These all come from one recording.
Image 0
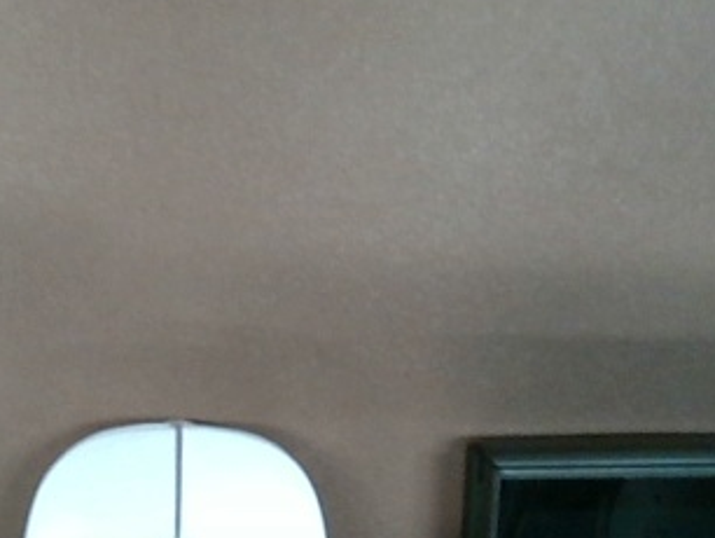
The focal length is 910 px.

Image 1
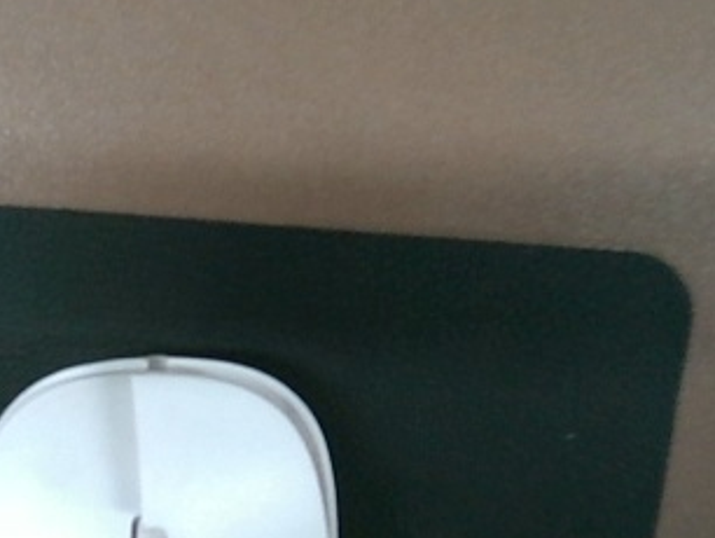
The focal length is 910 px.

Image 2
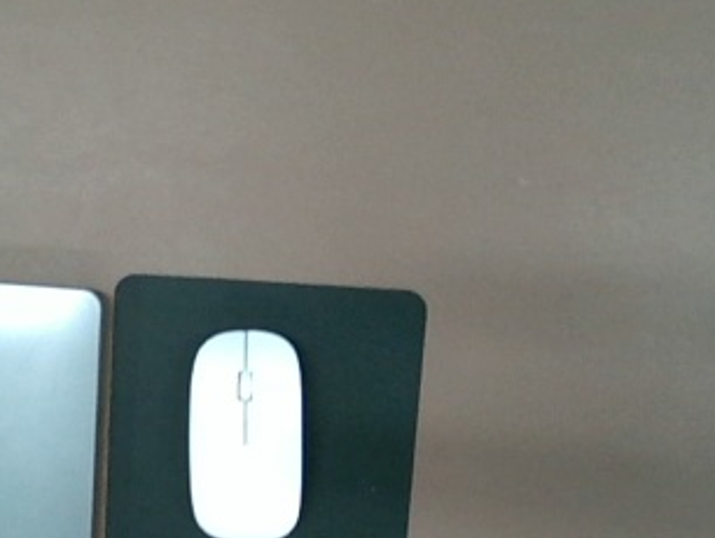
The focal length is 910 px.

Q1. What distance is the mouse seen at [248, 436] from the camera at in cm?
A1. 46.7

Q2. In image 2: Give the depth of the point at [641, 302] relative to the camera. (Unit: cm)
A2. 48.8

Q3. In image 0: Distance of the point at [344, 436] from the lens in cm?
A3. 17.6

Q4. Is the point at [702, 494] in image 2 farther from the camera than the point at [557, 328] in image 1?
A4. Yes.

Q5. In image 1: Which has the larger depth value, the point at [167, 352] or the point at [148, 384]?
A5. point at [167, 352]

